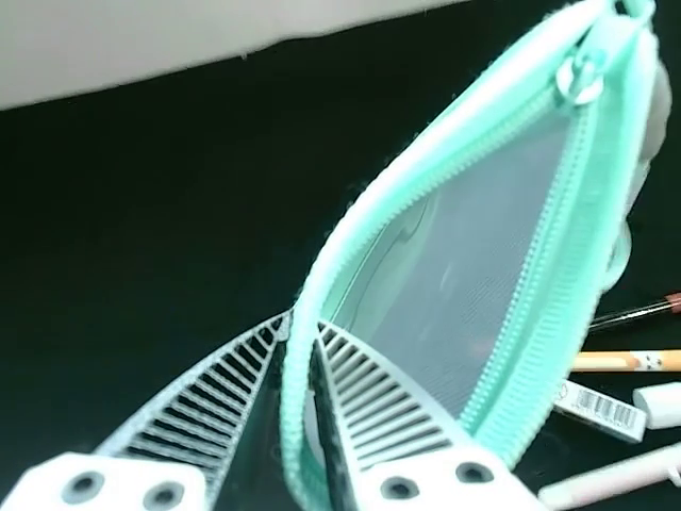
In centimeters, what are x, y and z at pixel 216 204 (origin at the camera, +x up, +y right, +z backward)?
(4.4, -10.5, -40.9)

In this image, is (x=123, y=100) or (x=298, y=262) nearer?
(x=298, y=262)

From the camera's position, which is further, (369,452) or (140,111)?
(140,111)

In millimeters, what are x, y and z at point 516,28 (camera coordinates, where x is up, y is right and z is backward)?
(201, 156, -427)

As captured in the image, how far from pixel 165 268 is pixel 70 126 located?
0.26m

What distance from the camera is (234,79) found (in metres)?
0.49

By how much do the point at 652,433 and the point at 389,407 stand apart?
0.729 feet

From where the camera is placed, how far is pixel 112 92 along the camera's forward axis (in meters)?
0.54

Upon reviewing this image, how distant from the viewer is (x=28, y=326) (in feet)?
1.30

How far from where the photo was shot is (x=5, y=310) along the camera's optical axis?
1.351ft

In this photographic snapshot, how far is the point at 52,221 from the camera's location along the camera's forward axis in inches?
17.88

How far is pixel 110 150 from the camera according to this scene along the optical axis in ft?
1.59

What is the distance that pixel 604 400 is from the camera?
0.25 meters

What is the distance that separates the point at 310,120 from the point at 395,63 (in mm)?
96

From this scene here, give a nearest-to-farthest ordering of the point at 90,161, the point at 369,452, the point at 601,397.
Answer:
the point at 369,452, the point at 601,397, the point at 90,161

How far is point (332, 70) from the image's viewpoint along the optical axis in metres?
0.46

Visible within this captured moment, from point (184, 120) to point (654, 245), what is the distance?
41.5 cm

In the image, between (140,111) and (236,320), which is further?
(140,111)

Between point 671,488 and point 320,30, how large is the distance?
45.9 centimetres

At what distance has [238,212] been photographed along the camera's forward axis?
398 millimetres

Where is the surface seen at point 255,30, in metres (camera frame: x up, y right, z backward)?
(0.224, -0.084, -0.478)

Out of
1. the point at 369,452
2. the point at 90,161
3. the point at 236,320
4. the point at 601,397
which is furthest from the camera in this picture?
the point at 90,161

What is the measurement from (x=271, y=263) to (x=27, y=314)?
8.56 inches
